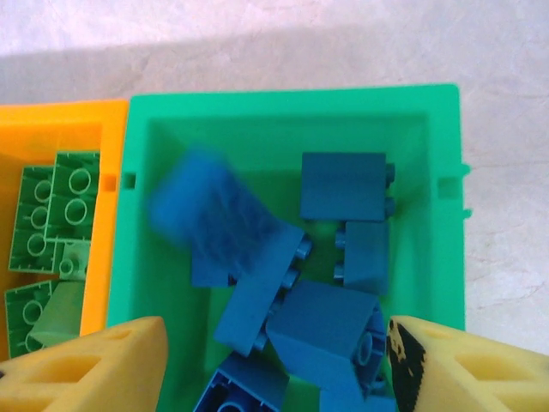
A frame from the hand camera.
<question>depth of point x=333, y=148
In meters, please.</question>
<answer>Approx. 0.15 meters.</answer>
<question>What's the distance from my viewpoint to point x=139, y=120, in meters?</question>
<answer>Approx. 0.13 meters.</answer>
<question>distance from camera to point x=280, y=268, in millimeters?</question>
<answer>Approx. 153 millimeters.</answer>
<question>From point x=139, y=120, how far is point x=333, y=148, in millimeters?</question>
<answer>Approx. 84 millimeters.</answer>
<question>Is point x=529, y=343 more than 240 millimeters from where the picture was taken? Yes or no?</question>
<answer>No.</answer>
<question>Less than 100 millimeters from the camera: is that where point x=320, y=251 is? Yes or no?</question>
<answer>No.</answer>
